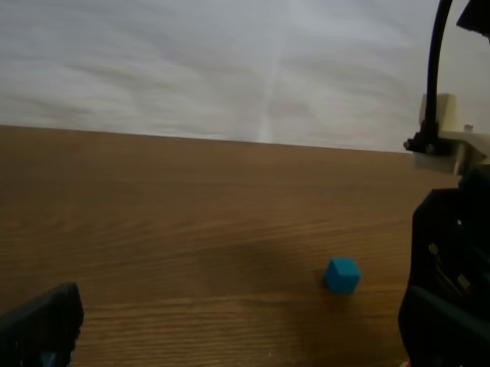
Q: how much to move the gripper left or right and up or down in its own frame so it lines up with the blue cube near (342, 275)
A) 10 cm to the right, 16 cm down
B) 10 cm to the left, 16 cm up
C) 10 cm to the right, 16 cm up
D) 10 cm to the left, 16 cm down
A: A
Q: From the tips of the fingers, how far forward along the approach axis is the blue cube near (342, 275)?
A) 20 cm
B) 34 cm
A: A
